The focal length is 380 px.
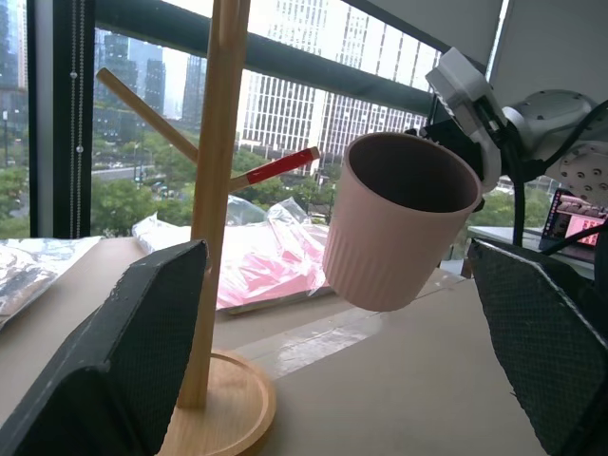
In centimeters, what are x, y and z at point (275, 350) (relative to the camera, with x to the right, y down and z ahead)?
(-3.0, 11.6, 36.2)

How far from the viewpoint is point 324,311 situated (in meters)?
0.457

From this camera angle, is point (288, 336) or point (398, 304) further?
point (288, 336)

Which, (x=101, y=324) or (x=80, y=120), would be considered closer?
(x=101, y=324)

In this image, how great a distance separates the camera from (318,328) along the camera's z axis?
1.365 ft

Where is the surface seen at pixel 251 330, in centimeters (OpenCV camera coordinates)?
(-5.8, 10.5, 39.2)

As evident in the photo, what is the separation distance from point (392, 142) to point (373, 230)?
67mm

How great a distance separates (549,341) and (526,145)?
0.274 metres

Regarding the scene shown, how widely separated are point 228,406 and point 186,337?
0.678ft

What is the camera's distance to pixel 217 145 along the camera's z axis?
21.7cm

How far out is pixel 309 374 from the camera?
0.329 meters

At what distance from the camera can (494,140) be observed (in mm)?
269

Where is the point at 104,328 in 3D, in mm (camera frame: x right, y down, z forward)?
(-33, 16, 60)

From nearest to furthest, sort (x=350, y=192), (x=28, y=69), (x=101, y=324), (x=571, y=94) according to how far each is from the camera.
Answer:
(x=101, y=324)
(x=350, y=192)
(x=571, y=94)
(x=28, y=69)

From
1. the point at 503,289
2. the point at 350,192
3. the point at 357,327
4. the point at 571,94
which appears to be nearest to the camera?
the point at 503,289

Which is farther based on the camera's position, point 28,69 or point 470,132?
point 28,69

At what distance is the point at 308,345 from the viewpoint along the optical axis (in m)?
0.379

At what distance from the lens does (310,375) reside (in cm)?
32.7

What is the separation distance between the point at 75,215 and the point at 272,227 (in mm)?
377

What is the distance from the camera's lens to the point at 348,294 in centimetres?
26.2

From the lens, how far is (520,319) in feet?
0.252

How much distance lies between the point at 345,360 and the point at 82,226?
0.591 meters

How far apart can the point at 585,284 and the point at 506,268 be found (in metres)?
0.017
